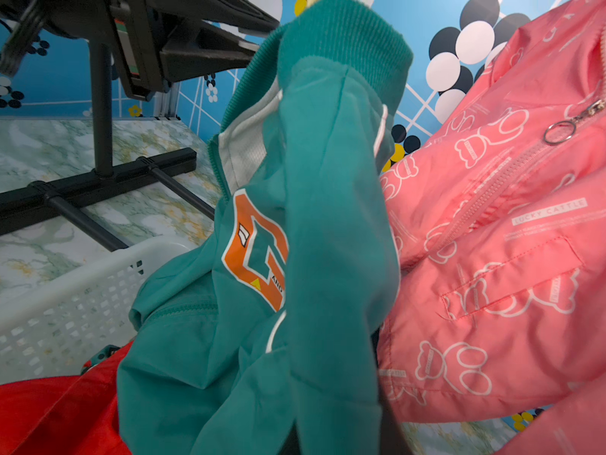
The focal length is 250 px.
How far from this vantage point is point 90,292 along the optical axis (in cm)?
30.4

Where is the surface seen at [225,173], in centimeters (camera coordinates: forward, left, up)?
(18.4, 5.2, 3.5)

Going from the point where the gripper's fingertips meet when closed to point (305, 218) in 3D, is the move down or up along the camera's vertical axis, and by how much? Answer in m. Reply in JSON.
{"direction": "up", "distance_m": 0.052}

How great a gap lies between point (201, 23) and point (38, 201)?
1.291 feet

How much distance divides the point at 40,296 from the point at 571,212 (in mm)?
441

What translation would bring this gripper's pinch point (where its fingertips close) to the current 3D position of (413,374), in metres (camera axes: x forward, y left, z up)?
(0.138, -0.093, -0.082)

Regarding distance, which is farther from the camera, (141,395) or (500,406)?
(141,395)

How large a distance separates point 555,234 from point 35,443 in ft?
1.135

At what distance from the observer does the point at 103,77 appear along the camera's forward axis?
384mm

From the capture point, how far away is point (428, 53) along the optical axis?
0.414m

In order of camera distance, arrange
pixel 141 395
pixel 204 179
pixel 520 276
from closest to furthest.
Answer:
pixel 520 276 → pixel 141 395 → pixel 204 179

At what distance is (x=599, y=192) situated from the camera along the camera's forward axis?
135mm

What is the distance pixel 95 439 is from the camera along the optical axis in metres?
0.201

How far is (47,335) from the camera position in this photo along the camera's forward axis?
11.17 inches

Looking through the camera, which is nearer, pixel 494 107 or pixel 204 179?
pixel 494 107

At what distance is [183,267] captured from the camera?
0.290 m

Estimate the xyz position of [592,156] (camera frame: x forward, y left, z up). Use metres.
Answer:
(0.160, -0.215, 0.049)

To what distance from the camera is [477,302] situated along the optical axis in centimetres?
19.3

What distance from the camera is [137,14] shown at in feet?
0.521

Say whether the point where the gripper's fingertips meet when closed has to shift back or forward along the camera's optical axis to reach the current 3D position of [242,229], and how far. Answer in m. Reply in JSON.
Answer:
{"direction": "forward", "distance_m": 0.104}

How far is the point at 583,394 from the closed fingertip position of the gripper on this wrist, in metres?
0.148

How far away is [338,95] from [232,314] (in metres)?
0.195

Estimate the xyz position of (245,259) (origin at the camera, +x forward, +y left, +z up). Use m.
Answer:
(0.213, 0.045, -0.024)

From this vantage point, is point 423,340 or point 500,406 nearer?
point 500,406

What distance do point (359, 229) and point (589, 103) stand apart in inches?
9.86

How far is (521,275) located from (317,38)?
0.197 meters

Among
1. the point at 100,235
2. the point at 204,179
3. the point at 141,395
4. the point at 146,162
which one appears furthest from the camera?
the point at 204,179
